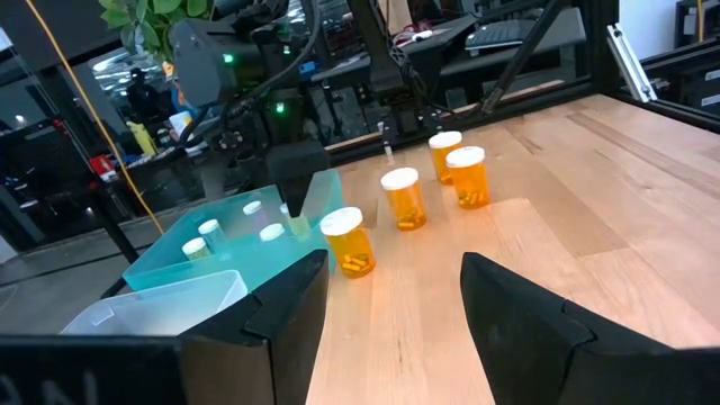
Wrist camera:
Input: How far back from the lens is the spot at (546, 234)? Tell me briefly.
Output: Somewhere near 0.36m.
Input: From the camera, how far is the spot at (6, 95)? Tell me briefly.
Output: 2.76m.
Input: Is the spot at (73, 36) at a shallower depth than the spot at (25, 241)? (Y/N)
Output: Y
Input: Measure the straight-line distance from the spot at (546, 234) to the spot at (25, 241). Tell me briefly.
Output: Somewhere around 4.52m.
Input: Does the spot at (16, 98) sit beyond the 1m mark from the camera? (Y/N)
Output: Y
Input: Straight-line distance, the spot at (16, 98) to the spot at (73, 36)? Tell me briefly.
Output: Around 0.90m.
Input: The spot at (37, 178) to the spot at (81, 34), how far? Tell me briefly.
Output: Estimated: 1.12m.
